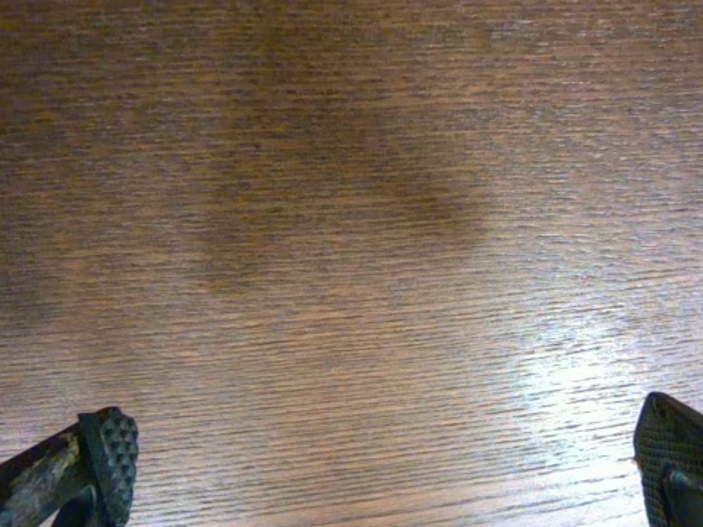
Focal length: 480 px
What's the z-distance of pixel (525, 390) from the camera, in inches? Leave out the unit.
5.4
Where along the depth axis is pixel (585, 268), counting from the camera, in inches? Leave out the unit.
4.8
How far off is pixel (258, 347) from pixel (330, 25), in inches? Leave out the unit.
3.1
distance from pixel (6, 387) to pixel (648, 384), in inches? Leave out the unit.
7.0
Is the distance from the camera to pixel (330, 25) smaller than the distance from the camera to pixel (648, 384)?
yes
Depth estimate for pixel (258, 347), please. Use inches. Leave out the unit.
4.9
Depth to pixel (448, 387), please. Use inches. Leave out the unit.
5.3
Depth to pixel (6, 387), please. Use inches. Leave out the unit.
4.9
